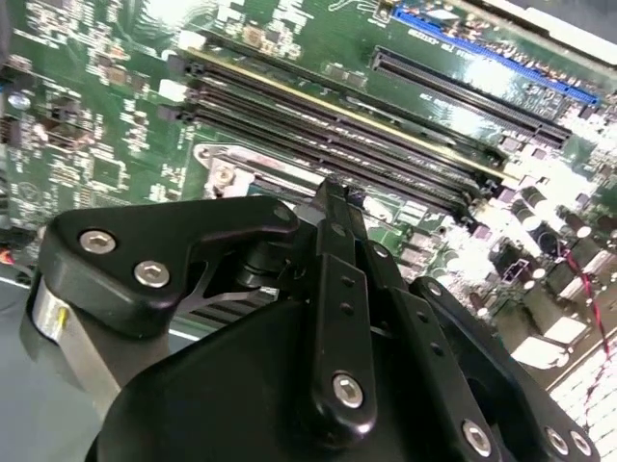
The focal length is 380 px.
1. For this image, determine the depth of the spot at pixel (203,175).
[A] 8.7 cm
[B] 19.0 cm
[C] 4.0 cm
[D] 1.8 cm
B
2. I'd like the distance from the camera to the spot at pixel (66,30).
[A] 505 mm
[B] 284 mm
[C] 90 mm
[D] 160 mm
D
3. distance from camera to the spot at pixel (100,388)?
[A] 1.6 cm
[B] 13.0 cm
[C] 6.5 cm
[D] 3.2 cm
C
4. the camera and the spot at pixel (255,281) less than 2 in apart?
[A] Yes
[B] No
B
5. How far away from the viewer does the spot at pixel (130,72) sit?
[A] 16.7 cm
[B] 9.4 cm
A
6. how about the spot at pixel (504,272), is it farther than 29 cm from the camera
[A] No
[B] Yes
A
